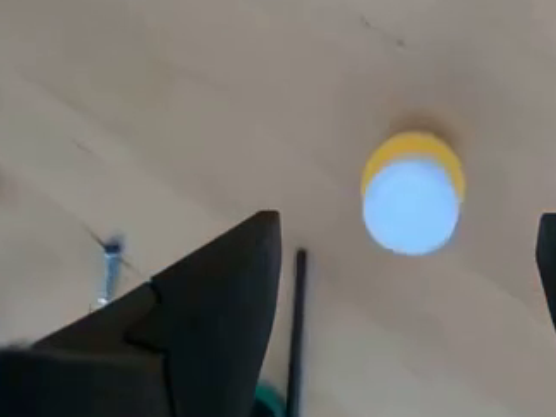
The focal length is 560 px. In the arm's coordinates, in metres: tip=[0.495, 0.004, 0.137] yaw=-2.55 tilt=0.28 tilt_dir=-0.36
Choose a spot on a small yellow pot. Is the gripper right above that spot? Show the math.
Small yellow pot: pixel (414, 194)
Where the gripper would land: (428, 186)
Gap right in the image ≈ -0.004 m
Gap up in the image ≈ -0.002 m
Image right, in the arm's axes = (cos(yaw), sin(yaw)) = (cos(-2.55), sin(-2.55)) = (-0.830, -0.558)
Image up, in the arm's axes = (-sin(yaw), cos(yaw)) = (0.558, -0.830)
Move = gap right × image right + gap up × image up = -0.004 × (-0.830, -0.558) + (-0.002) × (0.558, -0.830) = (0.002, 0.004) m
Goal = tip + move = (0.495, 0.004) + (0.002, 0.004) = (0.497, 0.008) m
Distance to move = √(0.002² + 0.004²) = 0.004 m
Lined up (within 0.02 m)? 0.004 < 0.02, so yes
